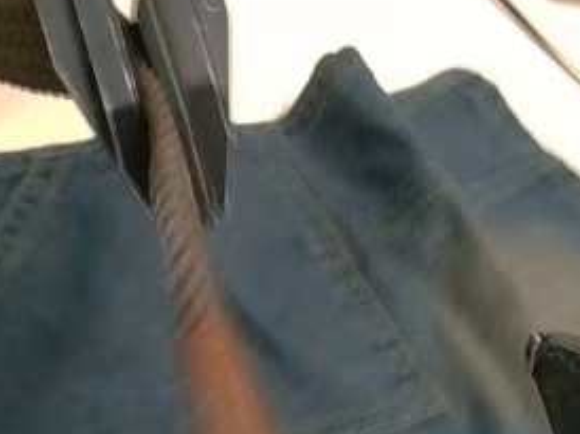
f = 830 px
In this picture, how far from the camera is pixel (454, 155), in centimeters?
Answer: ~42.4 centimeters
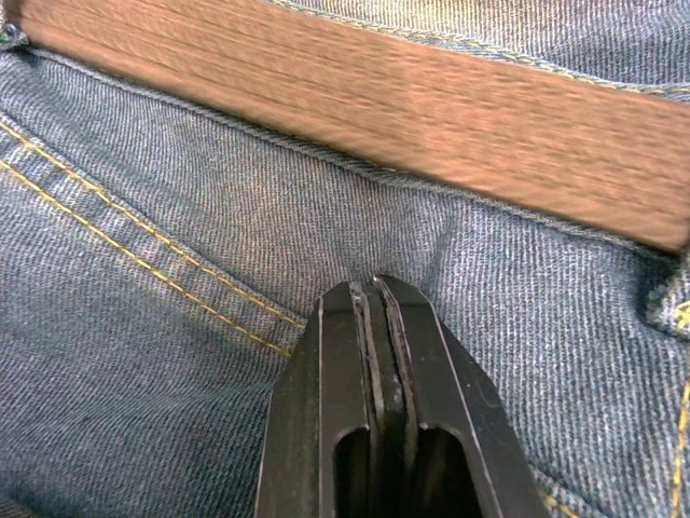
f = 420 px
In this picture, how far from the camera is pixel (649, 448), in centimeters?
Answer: ~7.2 centimeters
